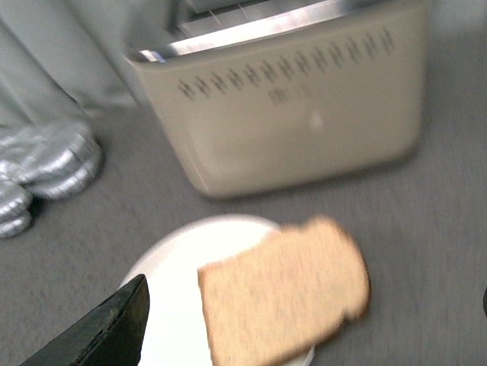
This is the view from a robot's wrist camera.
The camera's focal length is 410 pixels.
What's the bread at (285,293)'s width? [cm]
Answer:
approx. 13 cm
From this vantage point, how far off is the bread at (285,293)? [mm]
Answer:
approx. 319 mm
